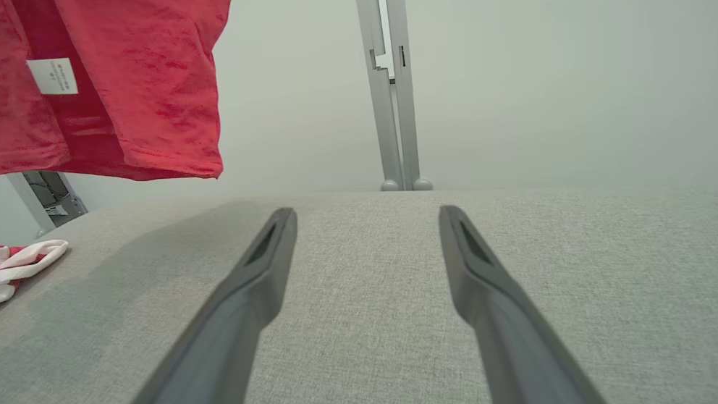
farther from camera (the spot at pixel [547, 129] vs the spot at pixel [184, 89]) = the spot at pixel [547, 129]
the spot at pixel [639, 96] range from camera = 56.4 centimeters
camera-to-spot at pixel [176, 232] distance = 42.6 centimeters
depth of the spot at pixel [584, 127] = 61.0 centimeters
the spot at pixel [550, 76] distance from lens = 58.4 centimeters
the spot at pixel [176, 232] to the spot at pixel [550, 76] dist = 61.1 centimeters
